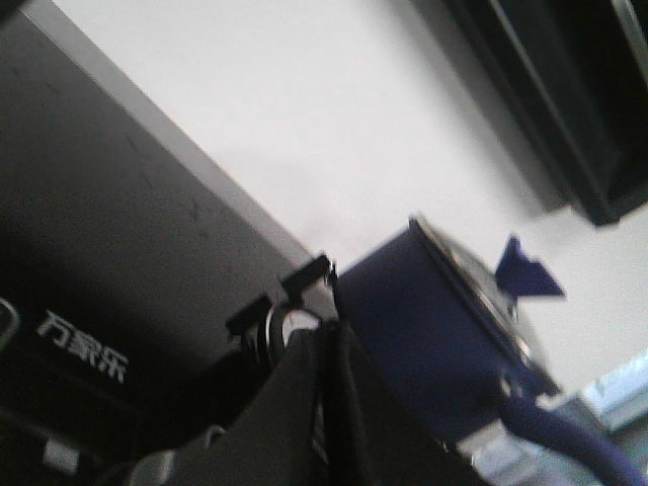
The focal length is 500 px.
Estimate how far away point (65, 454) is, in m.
0.194
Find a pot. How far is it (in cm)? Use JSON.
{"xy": [425, 333], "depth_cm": 31.6}
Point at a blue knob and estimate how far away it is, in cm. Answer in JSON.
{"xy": [528, 275], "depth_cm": 35.9}
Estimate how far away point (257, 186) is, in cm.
60.6
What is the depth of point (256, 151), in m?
0.581
